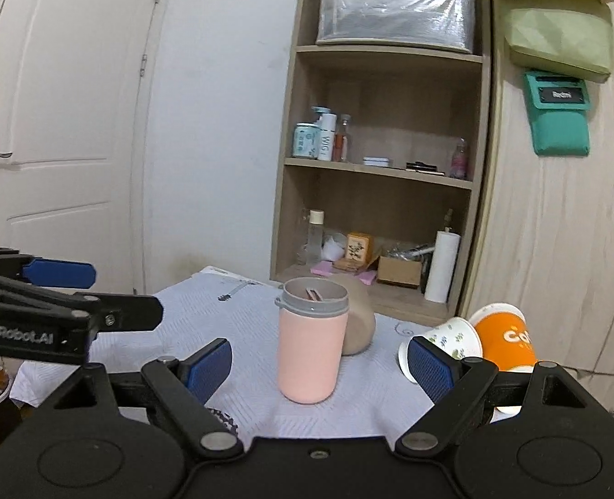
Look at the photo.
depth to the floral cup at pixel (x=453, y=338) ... 351 millimeters.
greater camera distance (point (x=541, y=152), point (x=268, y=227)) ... Point (x=268, y=227).
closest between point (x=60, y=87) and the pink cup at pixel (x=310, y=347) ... The pink cup at pixel (x=310, y=347).
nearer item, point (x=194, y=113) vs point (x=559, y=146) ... Point (x=559, y=146).
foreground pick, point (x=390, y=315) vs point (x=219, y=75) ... Point (x=390, y=315).
